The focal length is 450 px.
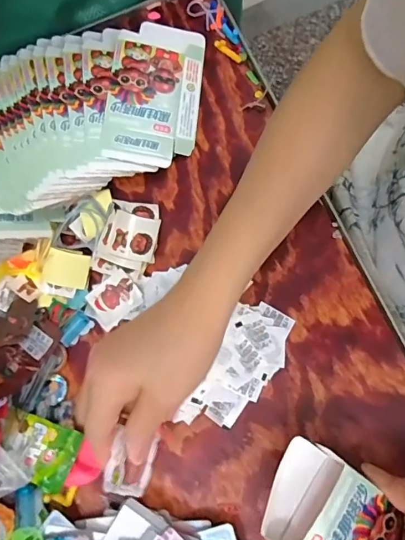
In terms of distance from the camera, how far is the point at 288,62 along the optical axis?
1.05 meters

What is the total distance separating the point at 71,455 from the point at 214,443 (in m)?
0.11

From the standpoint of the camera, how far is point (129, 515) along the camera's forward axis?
1.147ft

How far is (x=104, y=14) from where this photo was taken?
16.94 inches

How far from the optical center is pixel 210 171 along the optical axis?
1.311ft

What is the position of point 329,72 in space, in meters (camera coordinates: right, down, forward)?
(0.085, -0.133, 0.290)

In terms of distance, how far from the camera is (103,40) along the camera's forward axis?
402 millimetres

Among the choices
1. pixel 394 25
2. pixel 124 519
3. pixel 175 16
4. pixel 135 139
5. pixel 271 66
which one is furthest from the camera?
pixel 271 66

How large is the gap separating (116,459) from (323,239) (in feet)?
0.76

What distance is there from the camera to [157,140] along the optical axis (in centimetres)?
39.2

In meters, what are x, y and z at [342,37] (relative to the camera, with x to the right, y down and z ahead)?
(0.093, -0.156, 0.286)

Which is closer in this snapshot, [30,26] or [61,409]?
[61,409]

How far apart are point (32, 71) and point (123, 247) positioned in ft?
0.58

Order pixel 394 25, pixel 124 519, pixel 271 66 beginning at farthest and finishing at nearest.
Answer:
pixel 271 66, pixel 124 519, pixel 394 25

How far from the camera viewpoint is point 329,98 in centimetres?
29.6

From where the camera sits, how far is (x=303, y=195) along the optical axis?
320 millimetres

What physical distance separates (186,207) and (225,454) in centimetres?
20.4

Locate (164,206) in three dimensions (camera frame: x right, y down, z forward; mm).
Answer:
(-34, -58, 399)

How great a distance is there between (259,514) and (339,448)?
0.258ft

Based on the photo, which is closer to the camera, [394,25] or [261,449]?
[394,25]

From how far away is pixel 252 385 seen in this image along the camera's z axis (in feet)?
1.20

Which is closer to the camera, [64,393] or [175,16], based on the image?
[64,393]

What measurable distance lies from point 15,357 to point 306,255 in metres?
0.25
